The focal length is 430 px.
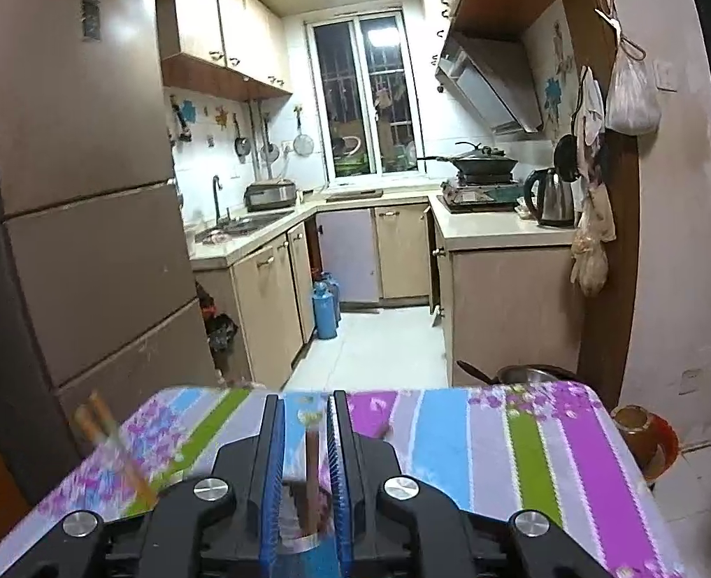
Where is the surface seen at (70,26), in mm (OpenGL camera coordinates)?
(-611, 596, -668)

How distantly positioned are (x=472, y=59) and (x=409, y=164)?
1629mm

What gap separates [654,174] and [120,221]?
1453 mm

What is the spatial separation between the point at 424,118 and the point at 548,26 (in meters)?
1.804

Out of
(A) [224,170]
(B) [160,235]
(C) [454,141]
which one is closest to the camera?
(B) [160,235]

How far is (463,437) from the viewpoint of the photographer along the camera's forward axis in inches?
21.90

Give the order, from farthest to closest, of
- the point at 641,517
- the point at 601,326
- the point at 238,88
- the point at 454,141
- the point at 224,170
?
the point at 454,141 > the point at 224,170 > the point at 238,88 > the point at 601,326 > the point at 641,517

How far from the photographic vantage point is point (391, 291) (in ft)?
10.157

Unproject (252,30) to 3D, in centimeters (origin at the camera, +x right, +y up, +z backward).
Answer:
(-60.1, 162.8, -229.0)

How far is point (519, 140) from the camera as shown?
7.255 feet

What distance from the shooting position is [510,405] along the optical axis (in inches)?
24.24

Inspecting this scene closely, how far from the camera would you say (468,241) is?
4.779ft

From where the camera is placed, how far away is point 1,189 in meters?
0.566

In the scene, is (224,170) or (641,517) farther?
(224,170)

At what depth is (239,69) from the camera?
209.2 cm

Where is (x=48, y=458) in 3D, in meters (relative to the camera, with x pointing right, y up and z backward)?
(-0.715, -0.408, -0.771)

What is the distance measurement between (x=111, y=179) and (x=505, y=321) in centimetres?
134.7

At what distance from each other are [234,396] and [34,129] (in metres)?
0.660

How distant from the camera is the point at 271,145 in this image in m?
3.264

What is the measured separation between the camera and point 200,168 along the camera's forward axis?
8.067 ft

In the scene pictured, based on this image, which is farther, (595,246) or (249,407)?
(595,246)

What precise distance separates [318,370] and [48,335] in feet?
5.830

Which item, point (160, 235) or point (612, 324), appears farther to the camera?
point (612, 324)
